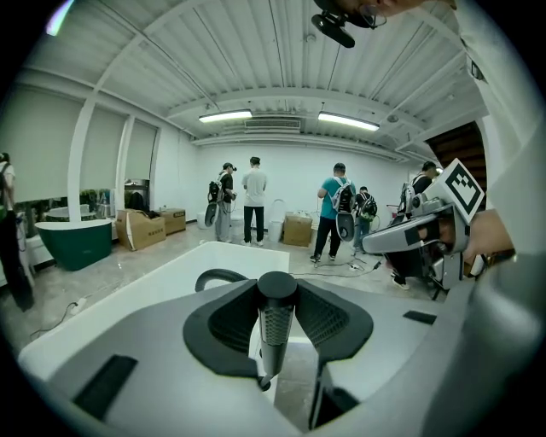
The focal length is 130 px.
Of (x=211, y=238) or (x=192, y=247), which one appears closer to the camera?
(x=192, y=247)

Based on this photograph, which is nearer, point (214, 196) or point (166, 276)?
point (166, 276)

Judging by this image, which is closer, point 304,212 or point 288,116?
point 288,116

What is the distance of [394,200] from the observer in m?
2.961

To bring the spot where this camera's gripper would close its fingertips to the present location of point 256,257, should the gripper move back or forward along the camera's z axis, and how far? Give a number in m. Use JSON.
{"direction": "forward", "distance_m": 0.924}

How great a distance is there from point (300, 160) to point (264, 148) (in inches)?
39.52

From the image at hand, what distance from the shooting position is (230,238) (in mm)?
2677

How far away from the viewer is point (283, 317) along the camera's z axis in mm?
92

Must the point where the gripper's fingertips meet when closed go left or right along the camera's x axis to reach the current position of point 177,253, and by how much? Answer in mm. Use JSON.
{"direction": "left", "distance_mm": 1560}

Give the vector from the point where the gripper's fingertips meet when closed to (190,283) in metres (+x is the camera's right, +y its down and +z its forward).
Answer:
(-0.586, 0.397, 0.635)

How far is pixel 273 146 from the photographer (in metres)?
3.180

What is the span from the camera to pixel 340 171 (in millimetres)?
1797

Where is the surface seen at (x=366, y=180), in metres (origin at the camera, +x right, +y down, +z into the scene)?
(2.489, -1.034, 2.998)

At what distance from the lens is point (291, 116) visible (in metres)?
2.106

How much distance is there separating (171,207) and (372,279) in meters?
4.393

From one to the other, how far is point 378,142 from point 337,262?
327.5cm

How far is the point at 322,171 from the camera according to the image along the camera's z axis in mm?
3116

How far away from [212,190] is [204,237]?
108.5 cm

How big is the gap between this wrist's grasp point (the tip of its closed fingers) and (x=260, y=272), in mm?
1000

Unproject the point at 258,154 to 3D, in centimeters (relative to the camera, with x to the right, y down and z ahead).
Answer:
(-44.2, -172.2, 326.2)

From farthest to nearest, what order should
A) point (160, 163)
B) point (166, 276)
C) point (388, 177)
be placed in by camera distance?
1. point (388, 177)
2. point (160, 163)
3. point (166, 276)

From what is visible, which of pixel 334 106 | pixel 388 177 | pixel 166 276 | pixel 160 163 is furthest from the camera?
pixel 388 177

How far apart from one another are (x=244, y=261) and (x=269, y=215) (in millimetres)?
2456

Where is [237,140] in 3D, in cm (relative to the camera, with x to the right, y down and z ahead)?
(-94.7, -201.3, 295.8)

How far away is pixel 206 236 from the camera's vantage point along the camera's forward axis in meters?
2.650

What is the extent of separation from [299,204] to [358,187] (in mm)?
1680

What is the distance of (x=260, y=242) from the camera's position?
2447 mm
